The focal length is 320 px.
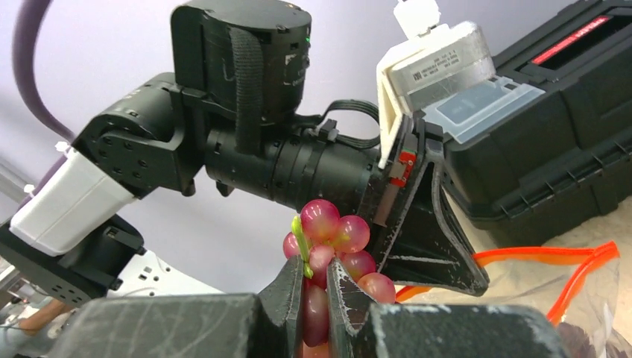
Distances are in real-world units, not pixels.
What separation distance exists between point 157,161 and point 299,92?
99 mm

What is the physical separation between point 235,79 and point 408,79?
0.09 metres

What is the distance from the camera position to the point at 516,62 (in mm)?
428

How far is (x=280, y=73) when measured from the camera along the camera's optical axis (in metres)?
0.17

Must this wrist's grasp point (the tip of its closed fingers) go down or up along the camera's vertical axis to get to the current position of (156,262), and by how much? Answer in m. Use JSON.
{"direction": "down", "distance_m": 0.062}

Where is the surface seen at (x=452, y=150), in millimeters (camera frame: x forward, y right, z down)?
(375, 152, -38)

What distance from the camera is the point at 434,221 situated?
0.20 m

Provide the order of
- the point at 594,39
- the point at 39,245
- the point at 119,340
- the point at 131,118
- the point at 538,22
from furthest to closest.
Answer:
the point at 538,22 > the point at 594,39 > the point at 39,245 > the point at 131,118 > the point at 119,340

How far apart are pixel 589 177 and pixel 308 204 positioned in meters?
0.38

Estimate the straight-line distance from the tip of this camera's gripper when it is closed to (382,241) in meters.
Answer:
0.07

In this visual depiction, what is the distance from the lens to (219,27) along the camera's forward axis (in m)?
0.15

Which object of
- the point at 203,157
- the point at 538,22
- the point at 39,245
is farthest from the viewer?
the point at 538,22

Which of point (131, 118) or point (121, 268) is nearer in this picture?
point (131, 118)

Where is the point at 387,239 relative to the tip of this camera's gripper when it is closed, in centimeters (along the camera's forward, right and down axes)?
(5.5, 4.3, -0.1)

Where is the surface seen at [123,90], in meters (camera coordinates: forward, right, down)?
(0.564, -0.349, -0.163)

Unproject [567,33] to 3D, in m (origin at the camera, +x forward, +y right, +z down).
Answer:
(0.403, 0.310, -0.188)

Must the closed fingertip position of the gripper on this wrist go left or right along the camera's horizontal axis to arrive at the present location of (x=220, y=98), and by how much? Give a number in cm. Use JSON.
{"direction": "left", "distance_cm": 5.3}

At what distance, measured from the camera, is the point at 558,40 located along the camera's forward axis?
1.329 feet

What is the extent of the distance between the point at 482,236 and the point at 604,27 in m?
0.31

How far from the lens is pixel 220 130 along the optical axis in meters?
0.20

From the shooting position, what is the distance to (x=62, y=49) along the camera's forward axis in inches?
20.66

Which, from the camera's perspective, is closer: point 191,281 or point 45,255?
point 45,255

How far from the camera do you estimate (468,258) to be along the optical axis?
0.21 meters

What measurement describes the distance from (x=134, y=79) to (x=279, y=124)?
492mm

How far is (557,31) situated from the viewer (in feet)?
1.37

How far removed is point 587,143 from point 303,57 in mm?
361

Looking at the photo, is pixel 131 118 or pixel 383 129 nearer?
pixel 383 129
